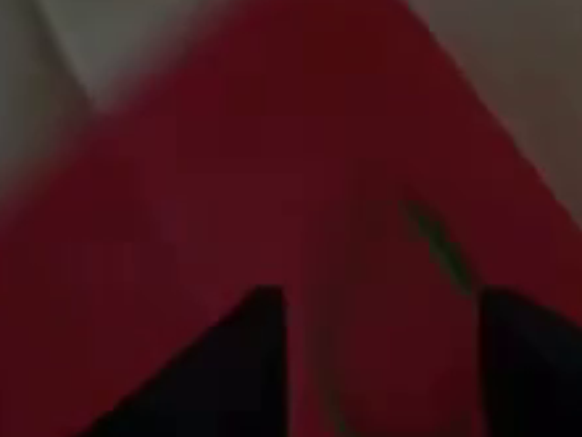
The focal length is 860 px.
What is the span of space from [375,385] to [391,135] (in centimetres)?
6.4

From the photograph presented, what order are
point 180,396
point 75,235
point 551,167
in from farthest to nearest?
1. point 75,235
2. point 551,167
3. point 180,396

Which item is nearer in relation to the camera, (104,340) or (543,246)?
(543,246)

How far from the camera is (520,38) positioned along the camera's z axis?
187mm

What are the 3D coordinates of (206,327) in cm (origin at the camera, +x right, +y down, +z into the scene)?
(-2.1, 2.7, 21.9)

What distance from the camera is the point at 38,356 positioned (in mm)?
229

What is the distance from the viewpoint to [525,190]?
197 millimetres

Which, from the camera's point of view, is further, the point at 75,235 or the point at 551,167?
the point at 75,235

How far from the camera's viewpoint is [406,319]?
211mm

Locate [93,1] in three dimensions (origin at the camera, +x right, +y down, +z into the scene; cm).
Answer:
(-4.6, -5.1, 19.9)

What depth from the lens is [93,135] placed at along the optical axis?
0.685 ft

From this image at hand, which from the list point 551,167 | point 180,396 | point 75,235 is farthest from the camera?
point 75,235

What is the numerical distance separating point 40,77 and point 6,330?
0.07 metres

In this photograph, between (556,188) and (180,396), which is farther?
(556,188)

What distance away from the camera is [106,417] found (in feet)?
0.23

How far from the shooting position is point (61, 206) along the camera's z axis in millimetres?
216

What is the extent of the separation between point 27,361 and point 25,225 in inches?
1.49

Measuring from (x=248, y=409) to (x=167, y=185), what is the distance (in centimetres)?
14.1

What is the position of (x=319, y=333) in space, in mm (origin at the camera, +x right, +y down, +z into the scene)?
(7, 28, 216)

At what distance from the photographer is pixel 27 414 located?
23.5 cm

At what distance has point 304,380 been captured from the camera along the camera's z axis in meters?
0.22
